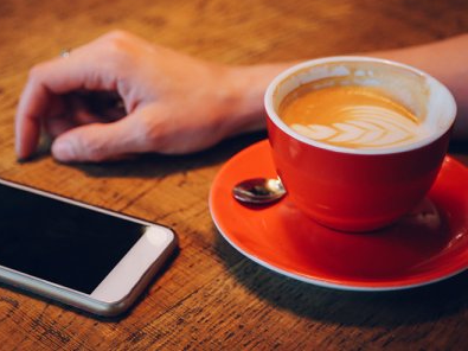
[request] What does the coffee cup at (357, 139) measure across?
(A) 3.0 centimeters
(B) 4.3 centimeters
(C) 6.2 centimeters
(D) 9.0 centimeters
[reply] D
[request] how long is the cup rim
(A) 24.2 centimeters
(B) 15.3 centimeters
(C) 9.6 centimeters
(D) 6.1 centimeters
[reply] C
